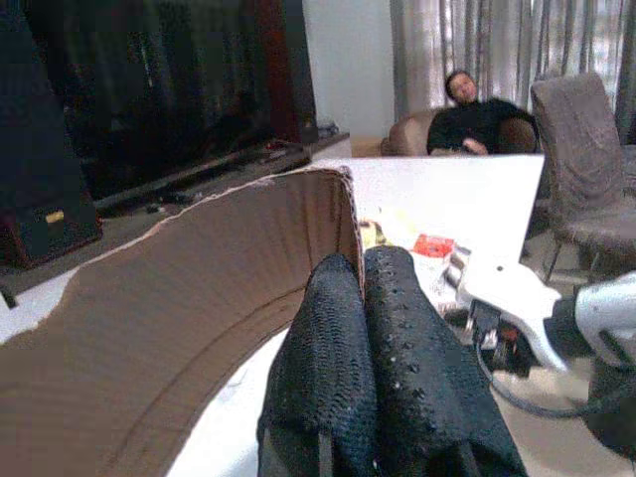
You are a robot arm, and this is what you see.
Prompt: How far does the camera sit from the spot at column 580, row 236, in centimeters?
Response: 118.3 centimeters.

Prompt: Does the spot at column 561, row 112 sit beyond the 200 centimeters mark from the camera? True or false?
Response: False.

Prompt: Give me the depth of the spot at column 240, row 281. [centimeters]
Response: 16.4 centimeters.

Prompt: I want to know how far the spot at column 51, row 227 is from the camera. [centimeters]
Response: 102.0 centimeters.

